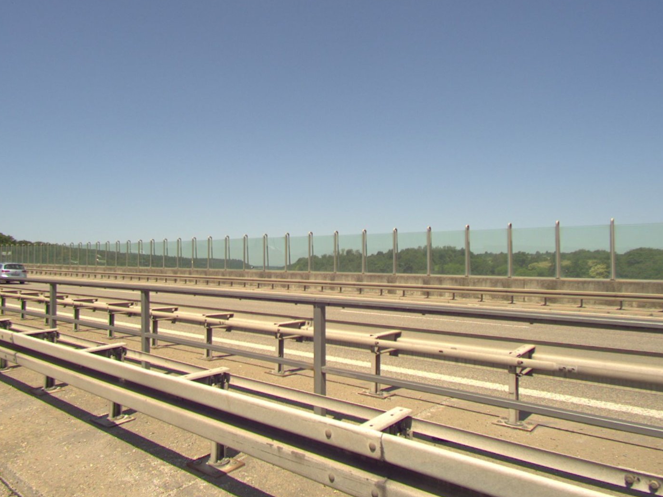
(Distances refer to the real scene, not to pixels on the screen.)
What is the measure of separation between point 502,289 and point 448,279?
264 cm

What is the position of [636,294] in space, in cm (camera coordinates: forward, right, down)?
(2016, 1198, 179)

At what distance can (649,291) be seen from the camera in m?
20.0

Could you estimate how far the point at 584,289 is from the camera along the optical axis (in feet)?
69.7

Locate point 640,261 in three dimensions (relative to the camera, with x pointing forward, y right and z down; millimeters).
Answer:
(20283, 12206, 500)

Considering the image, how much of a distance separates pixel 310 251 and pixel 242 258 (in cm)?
597

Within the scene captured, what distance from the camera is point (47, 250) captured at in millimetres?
53644

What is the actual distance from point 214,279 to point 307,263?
895 cm

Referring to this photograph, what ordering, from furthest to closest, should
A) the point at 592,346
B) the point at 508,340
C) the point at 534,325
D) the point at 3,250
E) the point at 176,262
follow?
the point at 3,250 > the point at 176,262 > the point at 534,325 > the point at 508,340 > the point at 592,346

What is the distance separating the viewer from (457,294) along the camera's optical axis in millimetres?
23173

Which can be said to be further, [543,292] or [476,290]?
[476,290]

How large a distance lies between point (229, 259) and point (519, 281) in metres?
20.4

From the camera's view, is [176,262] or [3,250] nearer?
[176,262]

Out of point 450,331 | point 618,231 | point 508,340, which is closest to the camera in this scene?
point 508,340

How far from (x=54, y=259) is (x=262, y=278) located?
3399cm

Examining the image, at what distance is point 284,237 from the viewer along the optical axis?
3137 centimetres

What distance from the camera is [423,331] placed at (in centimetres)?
1177

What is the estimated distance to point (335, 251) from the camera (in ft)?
95.5

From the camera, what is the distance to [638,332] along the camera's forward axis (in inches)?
512

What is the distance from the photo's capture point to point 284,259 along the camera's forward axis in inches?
1226

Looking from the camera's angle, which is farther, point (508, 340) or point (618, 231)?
point (618, 231)

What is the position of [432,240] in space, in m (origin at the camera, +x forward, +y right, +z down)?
(25.40, 5.17, -0.42)

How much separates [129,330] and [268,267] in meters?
22.3
